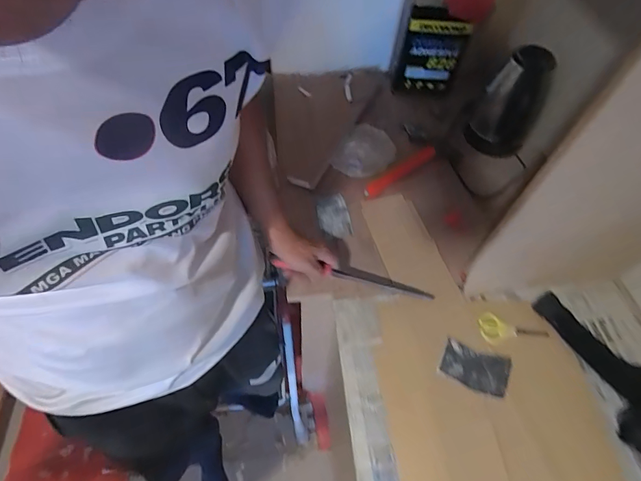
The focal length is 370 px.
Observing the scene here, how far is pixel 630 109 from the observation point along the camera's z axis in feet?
1.557

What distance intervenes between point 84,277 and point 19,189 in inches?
3.93

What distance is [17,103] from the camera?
0.164 metres

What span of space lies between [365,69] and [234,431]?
129.1 centimetres

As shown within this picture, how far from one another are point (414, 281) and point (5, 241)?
0.629 m

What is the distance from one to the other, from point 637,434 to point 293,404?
0.913m

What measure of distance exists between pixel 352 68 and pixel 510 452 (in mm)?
977

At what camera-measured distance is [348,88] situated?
3.369ft

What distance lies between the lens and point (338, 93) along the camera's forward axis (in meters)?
1.019

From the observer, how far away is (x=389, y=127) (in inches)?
38.16

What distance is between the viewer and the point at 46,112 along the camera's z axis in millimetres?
174

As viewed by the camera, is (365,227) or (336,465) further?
(336,465)

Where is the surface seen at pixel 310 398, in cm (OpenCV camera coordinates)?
(-3.6, 60.2, 141.2)

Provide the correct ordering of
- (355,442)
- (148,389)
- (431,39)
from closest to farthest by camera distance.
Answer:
(148,389)
(355,442)
(431,39)

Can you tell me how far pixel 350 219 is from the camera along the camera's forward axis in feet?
2.642

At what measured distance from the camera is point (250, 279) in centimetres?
52.1

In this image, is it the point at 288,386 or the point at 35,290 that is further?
the point at 288,386

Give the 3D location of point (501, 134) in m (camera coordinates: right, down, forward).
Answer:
(0.420, -0.244, 0.860)

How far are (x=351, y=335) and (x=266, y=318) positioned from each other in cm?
15.6

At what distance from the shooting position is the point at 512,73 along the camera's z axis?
82.0 cm

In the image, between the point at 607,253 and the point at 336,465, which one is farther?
the point at 336,465

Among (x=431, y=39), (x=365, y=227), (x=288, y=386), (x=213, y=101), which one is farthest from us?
(x=288, y=386)

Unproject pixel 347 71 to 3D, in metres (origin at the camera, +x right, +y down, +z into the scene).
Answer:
(0.077, -0.484, 1.065)
